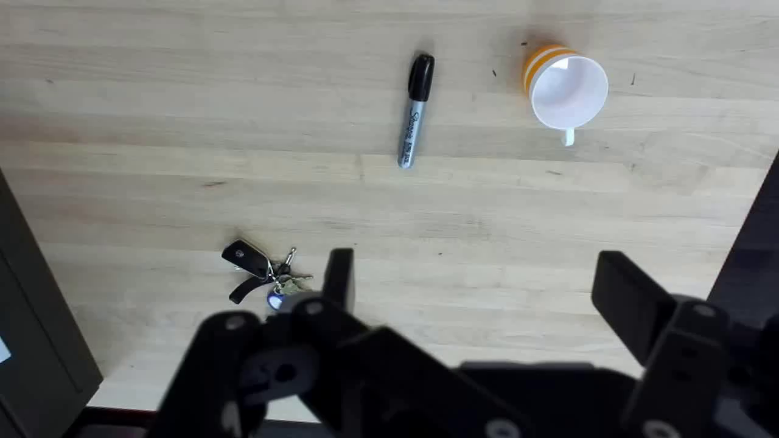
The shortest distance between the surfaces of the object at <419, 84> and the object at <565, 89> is 9.5cm.
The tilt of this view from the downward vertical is 31°.
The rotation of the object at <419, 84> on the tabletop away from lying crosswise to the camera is 83°.
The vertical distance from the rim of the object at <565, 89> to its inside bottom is 6.7cm.
